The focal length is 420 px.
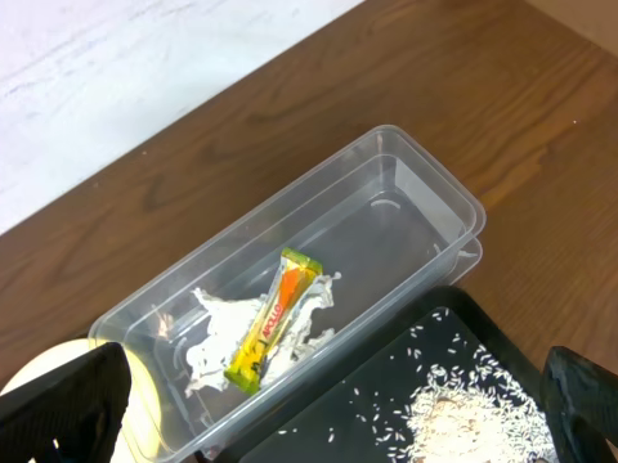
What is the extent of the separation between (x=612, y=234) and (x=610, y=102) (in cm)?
17.1

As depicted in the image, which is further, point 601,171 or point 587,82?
point 587,82

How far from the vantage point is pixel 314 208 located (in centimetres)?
41.3

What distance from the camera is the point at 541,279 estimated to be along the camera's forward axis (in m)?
0.392

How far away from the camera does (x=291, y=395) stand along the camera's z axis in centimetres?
38.4

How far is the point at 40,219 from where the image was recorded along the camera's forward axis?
1.786 ft

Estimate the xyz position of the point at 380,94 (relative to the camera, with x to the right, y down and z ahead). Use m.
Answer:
(0.091, -0.174, 0.527)

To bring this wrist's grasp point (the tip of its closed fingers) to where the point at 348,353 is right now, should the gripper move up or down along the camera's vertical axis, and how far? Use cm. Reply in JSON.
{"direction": "down", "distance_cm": 7.8}

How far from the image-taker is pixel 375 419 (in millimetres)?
366

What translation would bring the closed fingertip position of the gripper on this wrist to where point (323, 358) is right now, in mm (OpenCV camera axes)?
(9, 80, 284)

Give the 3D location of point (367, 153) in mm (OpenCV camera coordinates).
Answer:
(56, -73, 392)

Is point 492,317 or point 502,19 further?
point 502,19

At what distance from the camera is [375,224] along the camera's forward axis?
44.5cm

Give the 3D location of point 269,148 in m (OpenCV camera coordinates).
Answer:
(-0.048, -0.103, 0.523)

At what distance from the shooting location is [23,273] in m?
0.514

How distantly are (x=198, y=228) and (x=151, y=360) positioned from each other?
15.8 centimetres

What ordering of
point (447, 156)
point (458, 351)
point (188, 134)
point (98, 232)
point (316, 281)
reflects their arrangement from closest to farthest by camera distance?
point (458, 351)
point (316, 281)
point (447, 156)
point (98, 232)
point (188, 134)

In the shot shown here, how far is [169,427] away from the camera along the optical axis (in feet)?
1.208

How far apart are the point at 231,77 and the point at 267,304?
333 millimetres

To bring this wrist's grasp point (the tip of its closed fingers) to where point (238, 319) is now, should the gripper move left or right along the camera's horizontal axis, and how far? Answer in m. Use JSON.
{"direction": "left", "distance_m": 0.073}

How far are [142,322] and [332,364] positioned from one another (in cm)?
17.6

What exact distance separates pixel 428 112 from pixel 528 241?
195mm

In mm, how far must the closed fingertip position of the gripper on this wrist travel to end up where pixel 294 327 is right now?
309

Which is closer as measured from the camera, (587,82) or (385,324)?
(385,324)

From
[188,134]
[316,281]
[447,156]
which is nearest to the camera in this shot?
[316,281]

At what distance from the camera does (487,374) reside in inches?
14.29

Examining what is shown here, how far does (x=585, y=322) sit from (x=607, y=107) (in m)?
0.258
